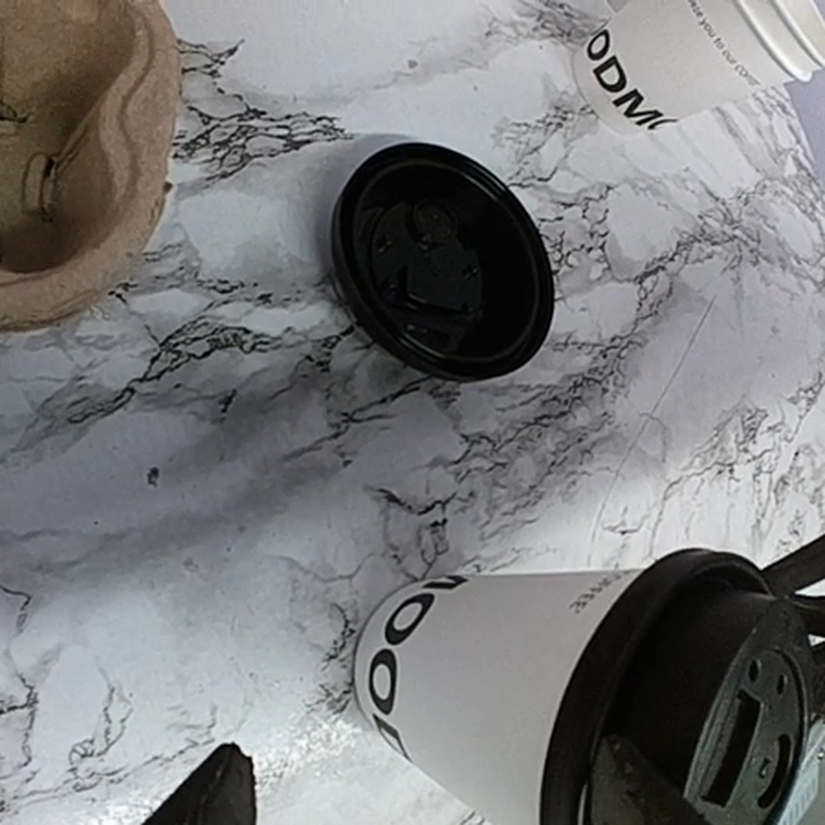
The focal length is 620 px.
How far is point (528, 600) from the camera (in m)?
0.145
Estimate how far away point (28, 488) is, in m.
0.148
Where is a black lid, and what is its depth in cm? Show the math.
Pixel: (444, 270)
Edges: (353, 176), (532, 355)
Span in the image = √((532 − 353)² + (355 − 176)²) = 253 px
Physical span ≈ 8.7 cm
Depth = focal length × physical span / span in the image = 620 × 8.7 / 253 = 21.3 cm
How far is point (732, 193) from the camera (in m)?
0.372
